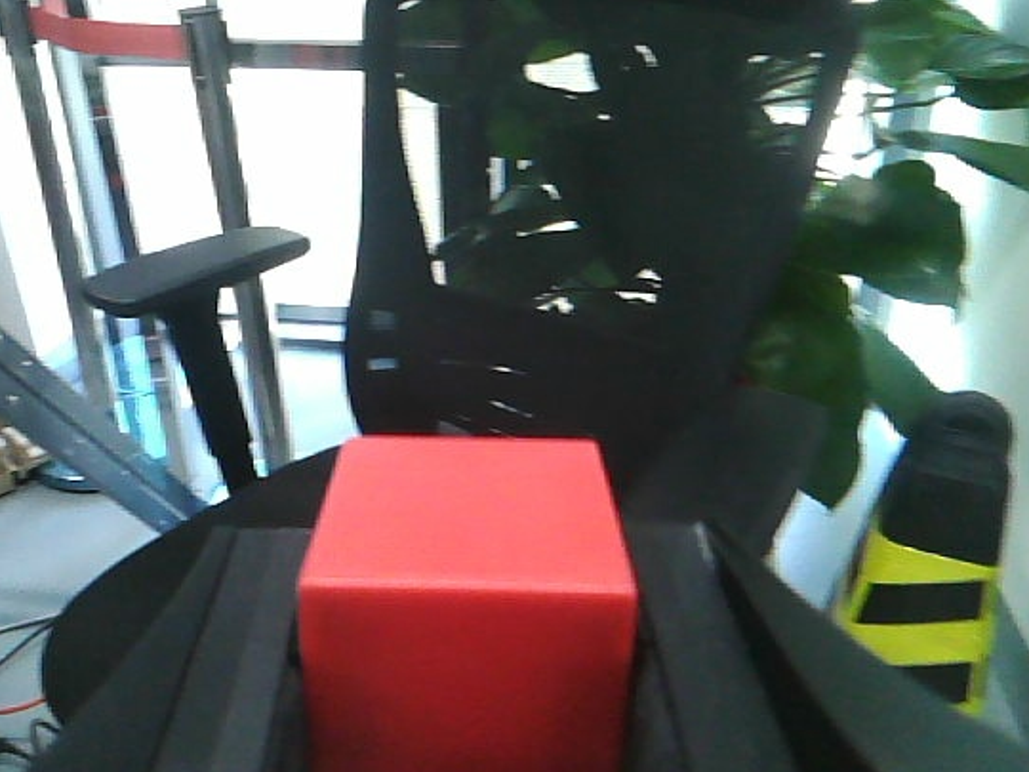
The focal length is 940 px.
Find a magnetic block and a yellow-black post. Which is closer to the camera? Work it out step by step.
Magnetic block: at (467, 624), depth: about 8.2 cm
Yellow-black post: at (921, 576), depth: about 84.9 cm
Comparison: 8.2 < 84.9
Closer: magnetic block
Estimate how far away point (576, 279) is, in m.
0.879
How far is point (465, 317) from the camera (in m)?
0.951
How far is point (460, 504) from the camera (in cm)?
9.2
